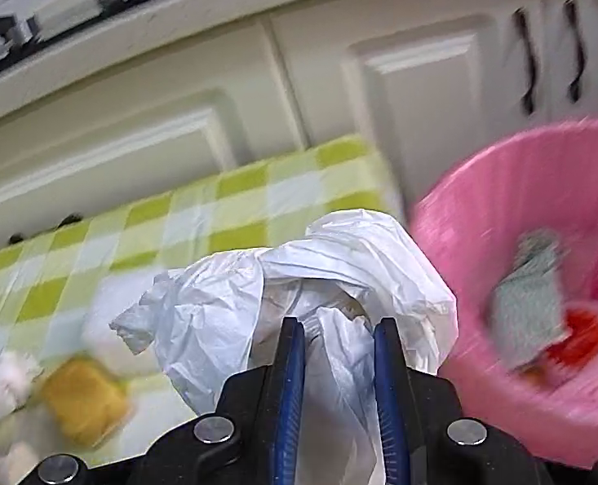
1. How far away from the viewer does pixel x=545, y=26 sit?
47.0 cm
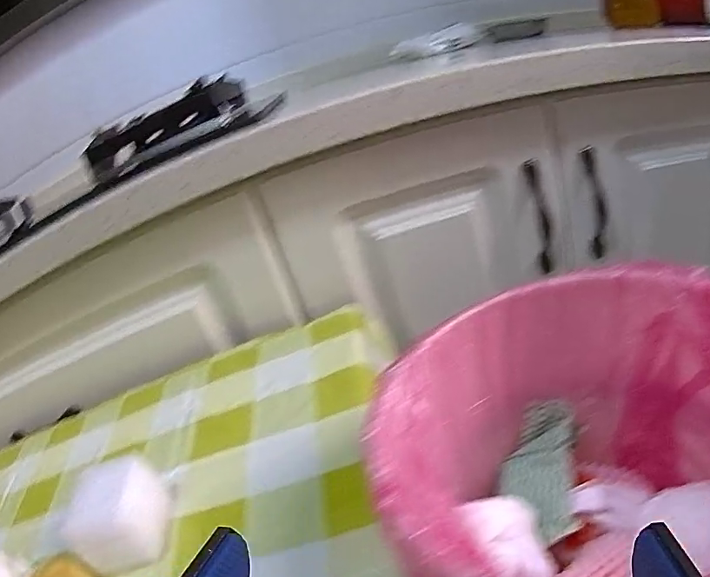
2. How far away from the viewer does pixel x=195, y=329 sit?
55.8 cm
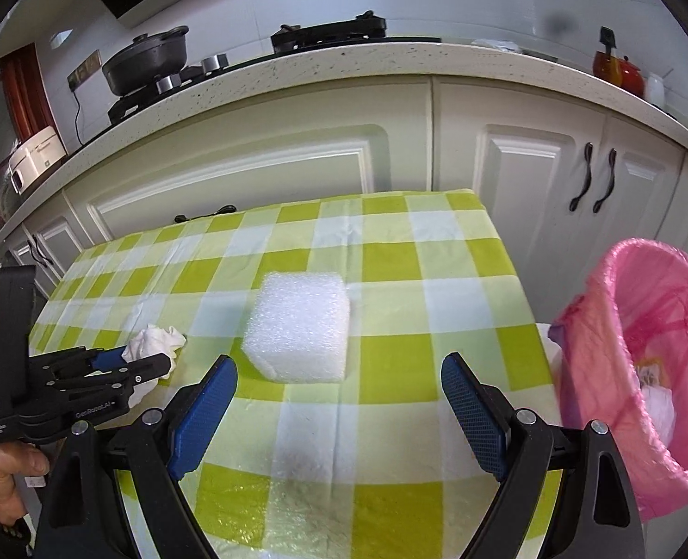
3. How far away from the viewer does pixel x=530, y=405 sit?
16.0 cm
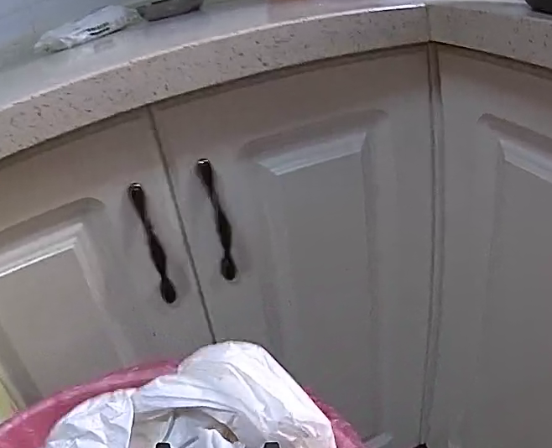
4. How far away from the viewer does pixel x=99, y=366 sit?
49.7 cm
